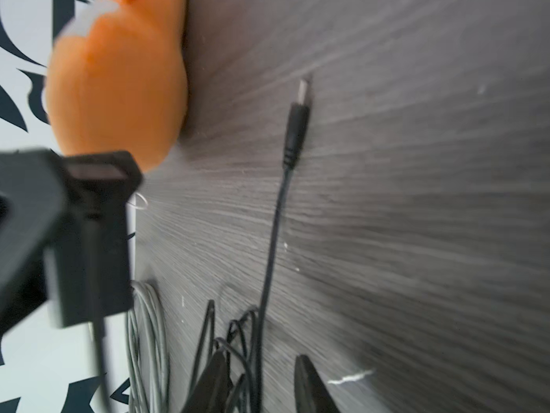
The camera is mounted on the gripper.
**Question:** Tell me the distance between the camera and the spot at (207,170). Report lengths in inches. Return JSON.
**Answer:** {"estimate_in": 8.1}

**Question:** What's the depth of the spot at (15,343) in this frame, in inches? Return JSON.
**Answer:** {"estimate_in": 15.9}

**Question:** From where this photo was taken, how far away is the spot at (283,324), in inches? Return JSON.
**Answer:** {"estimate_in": 5.1}

**Question:** Where along the depth axis is the spot at (256,61), counting from the camera, in inches? Return JSON.
**Answer:** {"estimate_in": 6.1}

**Question:** In this picture, how far from the camera is the spot at (308,57), in inches? Return JSON.
**Answer:** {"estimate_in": 4.8}

**Question:** If I'm looking through this camera, how far away is the spot at (271,92), in inches? Return JSON.
**Answer:** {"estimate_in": 5.6}

**Question:** What's the distance to the spot at (208,399) from the camera position, in inches? Return JSON.
**Answer:** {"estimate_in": 2.7}

**Question:** I want to know how far the spot at (308,57) is from the spot at (207,170). Report lengths in inches. Return JSON.
**Answer:** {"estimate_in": 4.5}

